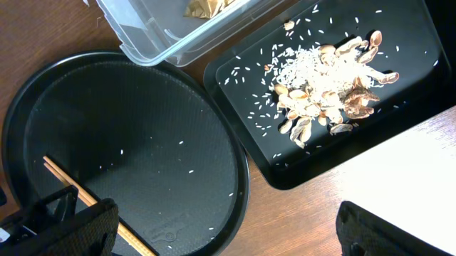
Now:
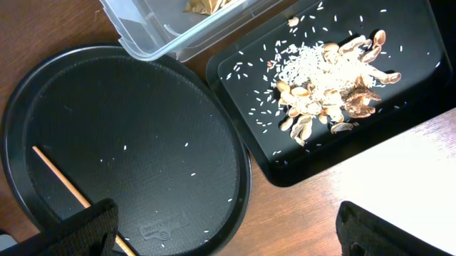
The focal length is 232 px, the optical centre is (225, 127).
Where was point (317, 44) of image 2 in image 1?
[313, 46]
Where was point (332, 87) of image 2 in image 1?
[330, 89]
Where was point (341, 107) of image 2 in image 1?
[340, 109]
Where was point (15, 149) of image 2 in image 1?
[18, 156]
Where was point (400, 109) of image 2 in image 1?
[400, 109]
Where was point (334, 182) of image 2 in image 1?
[337, 182]
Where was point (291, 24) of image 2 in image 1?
[286, 28]
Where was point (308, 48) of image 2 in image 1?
[304, 51]
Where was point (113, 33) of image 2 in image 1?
[114, 39]
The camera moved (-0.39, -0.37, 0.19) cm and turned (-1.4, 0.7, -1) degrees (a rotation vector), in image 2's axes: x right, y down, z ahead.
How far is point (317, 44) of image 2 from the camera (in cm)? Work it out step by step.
In image 1: (313, 46)
Lens distortion: small
With the camera's turn undone = (313, 46) rotated by (1.4, -0.7, 1) degrees = (312, 42)
Shift in x = 312 - 317 = -5 px, too small to triangulate
Depth by eye ≈ 27.9 cm
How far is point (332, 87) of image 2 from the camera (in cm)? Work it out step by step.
In image 1: (330, 89)
Lens distortion: small
With the camera's turn undone = (330, 89) rotated by (1.4, -0.7, 1) degrees = (328, 85)
Shift in x = 328 - 332 = -4 px, too small to triangulate
Depth by eye ≈ 28.5 cm
